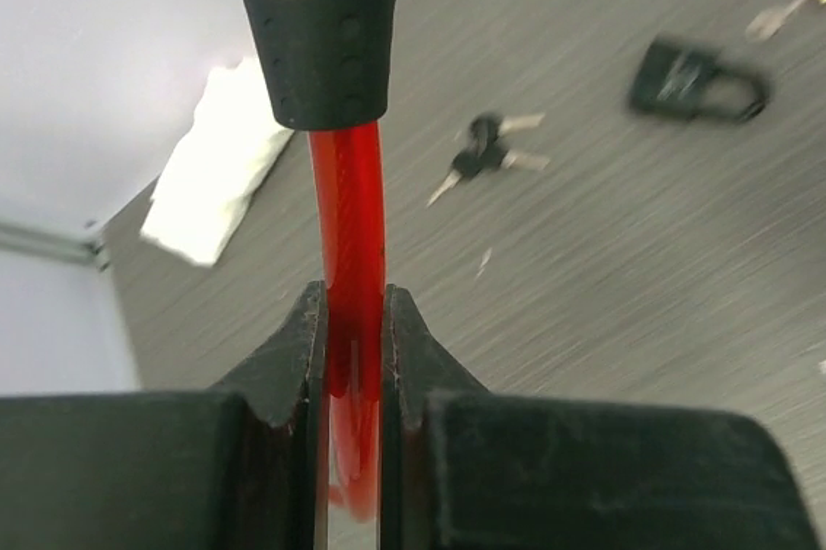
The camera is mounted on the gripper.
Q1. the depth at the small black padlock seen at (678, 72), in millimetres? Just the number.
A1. 421

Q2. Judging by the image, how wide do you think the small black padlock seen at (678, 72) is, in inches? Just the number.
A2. 2.0

